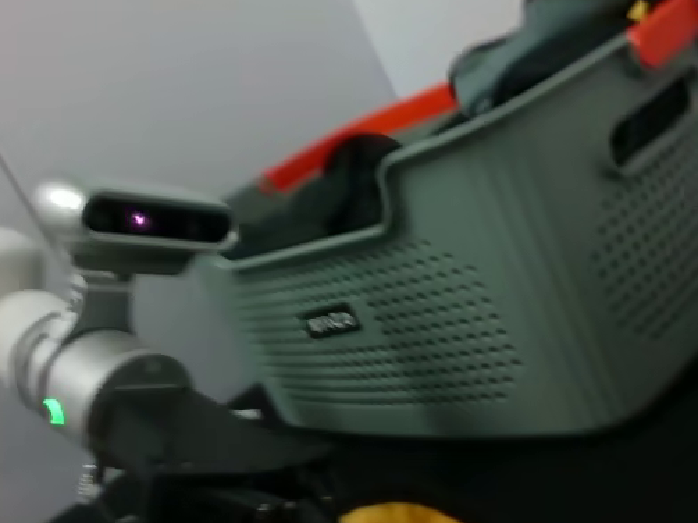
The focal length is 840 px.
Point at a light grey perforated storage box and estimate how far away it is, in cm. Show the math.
Position in the image: (540, 280)
Edges: (437, 136), (588, 430)
Span in the image = √((588 - 437)² + (430 - 136)²) = 331 px
Real span ≈ 18.6 cm
Distance = focal length · real span / span in the image = 840 · 18.6 / 331 = 47.2 cm
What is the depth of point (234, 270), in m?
0.603
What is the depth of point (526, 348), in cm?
46.4
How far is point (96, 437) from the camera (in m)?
0.386
